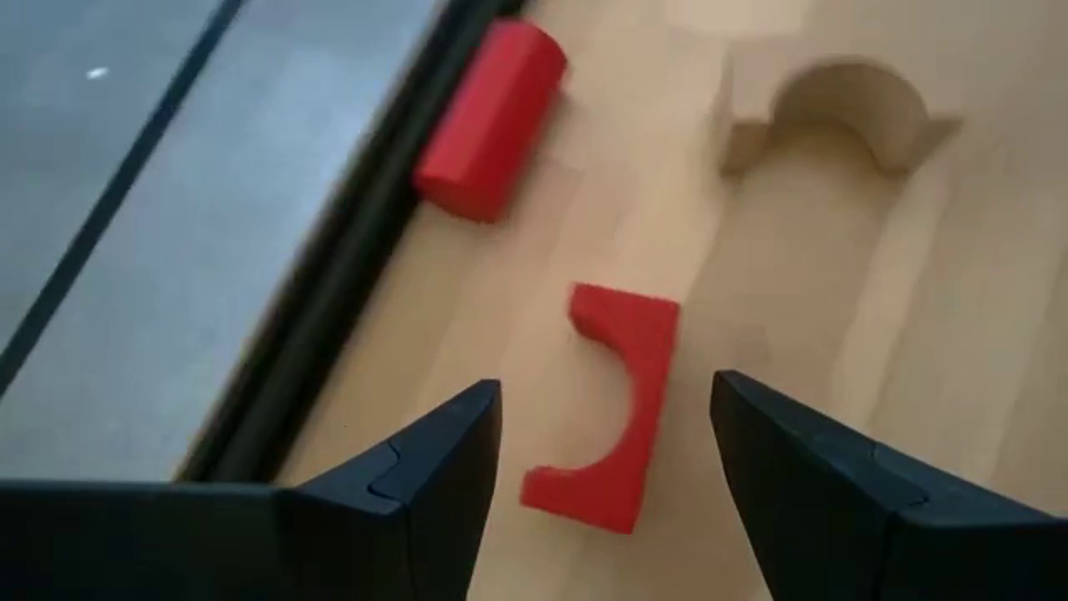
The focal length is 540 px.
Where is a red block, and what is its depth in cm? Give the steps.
Location: (469, 169)
Edge pixels: (453, 102), (534, 138)
Size in the image = √((534 − 453)² + (138 − 102)²) = 89 px
Actual size ≈ 2.8 cm
Distance = focal length × actual size / size in the image = 540 × 2.8 / 89 = 17.0 cm
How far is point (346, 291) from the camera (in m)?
0.180
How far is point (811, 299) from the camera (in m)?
0.165
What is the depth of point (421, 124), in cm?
18.0
